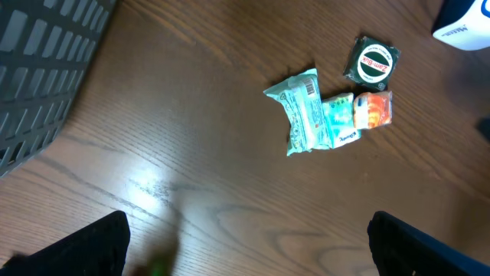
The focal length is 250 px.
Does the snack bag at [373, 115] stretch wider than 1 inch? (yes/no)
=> yes
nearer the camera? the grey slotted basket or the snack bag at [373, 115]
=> the grey slotted basket
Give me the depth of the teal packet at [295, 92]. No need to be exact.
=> 14 inches
